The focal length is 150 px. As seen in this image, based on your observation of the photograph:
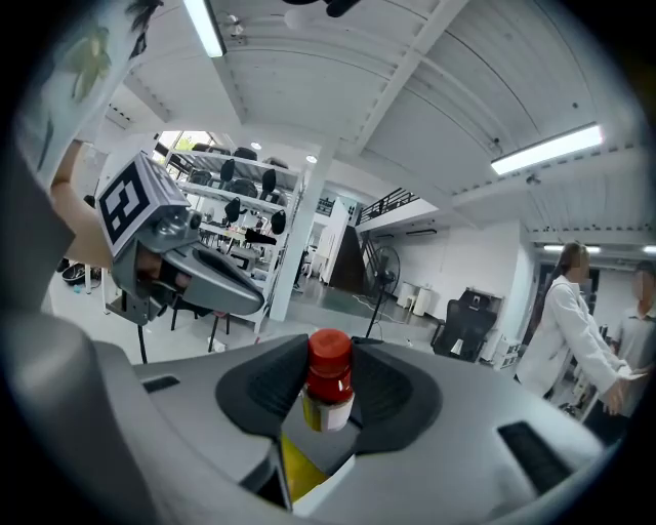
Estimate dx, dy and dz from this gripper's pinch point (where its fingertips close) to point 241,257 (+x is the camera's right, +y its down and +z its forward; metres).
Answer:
(-1.056, -0.072, 1.621)

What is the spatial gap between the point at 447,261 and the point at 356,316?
2.966 metres

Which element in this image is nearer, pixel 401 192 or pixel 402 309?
pixel 402 309

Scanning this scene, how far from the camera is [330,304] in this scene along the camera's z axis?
105.82 inches

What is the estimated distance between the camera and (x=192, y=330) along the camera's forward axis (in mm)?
1179

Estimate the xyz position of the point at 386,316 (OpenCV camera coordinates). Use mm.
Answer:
(1136, 1123, 2854)

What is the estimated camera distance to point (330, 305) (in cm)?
265.2

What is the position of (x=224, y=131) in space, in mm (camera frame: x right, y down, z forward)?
(-1805, -2212, 1917)

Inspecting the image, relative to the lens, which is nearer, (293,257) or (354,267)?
(293,257)

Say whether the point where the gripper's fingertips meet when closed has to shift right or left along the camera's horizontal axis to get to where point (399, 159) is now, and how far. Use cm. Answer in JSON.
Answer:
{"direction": "right", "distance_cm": 110.4}

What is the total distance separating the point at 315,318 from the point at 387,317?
4.765 ft

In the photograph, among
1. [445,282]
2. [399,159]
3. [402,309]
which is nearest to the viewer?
[399,159]

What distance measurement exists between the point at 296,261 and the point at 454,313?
6.528 feet

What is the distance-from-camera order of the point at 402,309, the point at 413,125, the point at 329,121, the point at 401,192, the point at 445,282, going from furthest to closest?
1. the point at 401,192
2. the point at 402,309
3. the point at 445,282
4. the point at 329,121
5. the point at 413,125

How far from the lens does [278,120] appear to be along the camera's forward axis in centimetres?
186.3

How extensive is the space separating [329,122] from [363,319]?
10.008 ft

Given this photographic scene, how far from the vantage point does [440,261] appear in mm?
3712

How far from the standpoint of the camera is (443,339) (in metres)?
1.383

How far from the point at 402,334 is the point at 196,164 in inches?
177.05

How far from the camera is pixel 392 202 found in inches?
202.37

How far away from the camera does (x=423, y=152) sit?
171.5 centimetres

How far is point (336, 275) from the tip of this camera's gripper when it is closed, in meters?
4.820

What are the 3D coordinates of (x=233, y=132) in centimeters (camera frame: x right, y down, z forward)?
(-163.3, -215.5, 193.9)

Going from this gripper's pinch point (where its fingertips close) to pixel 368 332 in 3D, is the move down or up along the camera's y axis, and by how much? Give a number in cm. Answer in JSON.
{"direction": "down", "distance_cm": 95.2}

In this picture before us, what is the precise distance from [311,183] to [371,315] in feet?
7.963

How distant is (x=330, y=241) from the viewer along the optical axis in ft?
16.713

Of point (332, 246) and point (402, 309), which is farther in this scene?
point (332, 246)
